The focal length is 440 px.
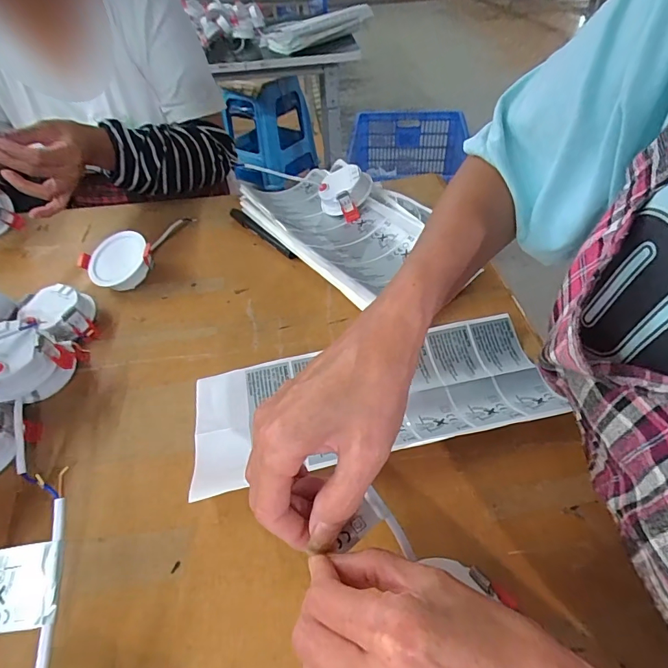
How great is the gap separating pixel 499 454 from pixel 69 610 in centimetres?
30.5

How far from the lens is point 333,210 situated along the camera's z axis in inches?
22.20

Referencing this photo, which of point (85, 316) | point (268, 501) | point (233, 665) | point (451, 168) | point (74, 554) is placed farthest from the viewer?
point (451, 168)

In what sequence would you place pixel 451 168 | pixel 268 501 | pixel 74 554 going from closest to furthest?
pixel 268 501 < pixel 74 554 < pixel 451 168

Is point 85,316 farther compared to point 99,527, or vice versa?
point 85,316

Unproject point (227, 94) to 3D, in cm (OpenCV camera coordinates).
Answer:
(-49.2, -111.2, 204.7)

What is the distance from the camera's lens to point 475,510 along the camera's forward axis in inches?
12.06

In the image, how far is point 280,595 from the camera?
27.2cm

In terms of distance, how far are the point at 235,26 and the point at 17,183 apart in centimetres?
126.0

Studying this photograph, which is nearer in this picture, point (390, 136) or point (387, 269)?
point (387, 269)

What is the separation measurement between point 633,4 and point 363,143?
2.16 metres

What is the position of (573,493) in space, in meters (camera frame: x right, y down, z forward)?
(0.165, 0.110, 0.305)

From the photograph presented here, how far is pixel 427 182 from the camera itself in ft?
2.21

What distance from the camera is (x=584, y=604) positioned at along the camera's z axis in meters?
0.26

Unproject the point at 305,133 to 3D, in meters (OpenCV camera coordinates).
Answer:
(-0.170, -1.207, 2.661)

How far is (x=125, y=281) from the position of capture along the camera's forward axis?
49.3 centimetres

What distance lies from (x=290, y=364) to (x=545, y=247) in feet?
0.74

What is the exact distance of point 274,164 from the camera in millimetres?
2458

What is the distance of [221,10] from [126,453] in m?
1.62

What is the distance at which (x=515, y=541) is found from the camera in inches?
11.31

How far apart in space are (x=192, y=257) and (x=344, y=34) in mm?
1236

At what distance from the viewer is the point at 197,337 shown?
44.6cm
